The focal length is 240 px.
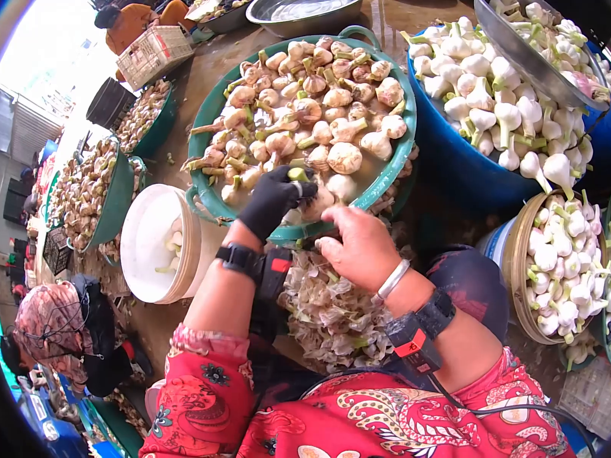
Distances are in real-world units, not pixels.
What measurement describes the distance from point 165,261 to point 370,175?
68.1 cm

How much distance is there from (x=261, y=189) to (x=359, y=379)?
0.33 m

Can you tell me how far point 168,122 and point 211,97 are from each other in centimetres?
74.3

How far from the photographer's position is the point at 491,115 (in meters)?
0.28

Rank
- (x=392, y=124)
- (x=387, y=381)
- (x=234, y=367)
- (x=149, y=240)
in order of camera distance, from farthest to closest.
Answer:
(x=149, y=240)
(x=392, y=124)
(x=387, y=381)
(x=234, y=367)

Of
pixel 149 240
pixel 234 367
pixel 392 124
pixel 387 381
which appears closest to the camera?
pixel 234 367

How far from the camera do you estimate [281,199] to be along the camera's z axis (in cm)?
32.2

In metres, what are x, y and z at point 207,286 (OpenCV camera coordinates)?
(-0.119, 0.070, 0.261)

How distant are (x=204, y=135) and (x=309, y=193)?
1.258 feet

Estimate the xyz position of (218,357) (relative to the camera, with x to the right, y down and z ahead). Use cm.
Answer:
(-10.1, 14.4, 22.2)

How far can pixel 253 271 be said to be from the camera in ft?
1.00

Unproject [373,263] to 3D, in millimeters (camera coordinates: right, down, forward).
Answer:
(68, 36, 229)

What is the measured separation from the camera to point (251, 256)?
29.4 cm

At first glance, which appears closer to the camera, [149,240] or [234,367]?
[234,367]

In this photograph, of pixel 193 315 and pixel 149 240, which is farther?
pixel 149 240

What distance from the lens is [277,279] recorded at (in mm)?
301

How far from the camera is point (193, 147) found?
0.52 metres

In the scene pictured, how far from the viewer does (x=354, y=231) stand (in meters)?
0.25

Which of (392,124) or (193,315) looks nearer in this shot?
(193,315)

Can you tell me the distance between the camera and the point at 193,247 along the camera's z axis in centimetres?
48.8

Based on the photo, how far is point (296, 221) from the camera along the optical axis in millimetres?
446

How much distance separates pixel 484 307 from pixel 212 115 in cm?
71.3

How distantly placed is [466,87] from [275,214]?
439 millimetres
